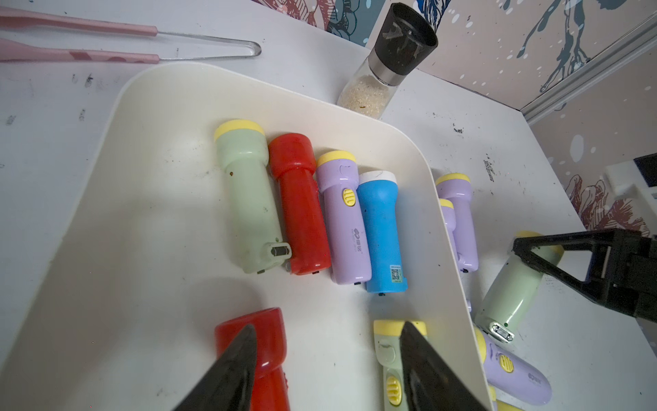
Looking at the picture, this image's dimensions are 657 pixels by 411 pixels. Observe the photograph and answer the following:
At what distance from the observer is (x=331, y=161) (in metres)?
0.233

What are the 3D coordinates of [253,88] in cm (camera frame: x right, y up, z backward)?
(-6.2, 8.8, -19.3)

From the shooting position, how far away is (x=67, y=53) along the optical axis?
19.9 cm

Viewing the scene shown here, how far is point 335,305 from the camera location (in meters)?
0.217

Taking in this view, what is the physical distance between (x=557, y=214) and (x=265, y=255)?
623 mm

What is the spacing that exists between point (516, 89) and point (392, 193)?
0.647m

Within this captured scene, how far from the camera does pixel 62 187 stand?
16.9cm

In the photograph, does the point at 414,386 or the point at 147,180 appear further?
the point at 147,180

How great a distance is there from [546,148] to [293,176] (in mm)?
803

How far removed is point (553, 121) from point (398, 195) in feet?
2.315

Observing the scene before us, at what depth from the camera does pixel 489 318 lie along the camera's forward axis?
0.257 metres

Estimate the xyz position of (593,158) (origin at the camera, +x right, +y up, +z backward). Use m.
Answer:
(0.660, 0.099, -0.569)

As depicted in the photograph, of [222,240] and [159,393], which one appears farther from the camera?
[222,240]

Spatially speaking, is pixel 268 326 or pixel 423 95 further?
pixel 423 95

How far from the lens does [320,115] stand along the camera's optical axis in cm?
22.0

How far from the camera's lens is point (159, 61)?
0.804 ft

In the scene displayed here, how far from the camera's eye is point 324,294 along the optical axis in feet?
0.711

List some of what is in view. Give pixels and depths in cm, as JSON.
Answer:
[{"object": "cream storage tray", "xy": [159, 213], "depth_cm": 18.7}, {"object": "row-end green flashlight", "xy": [248, 199], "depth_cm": 18.7}]
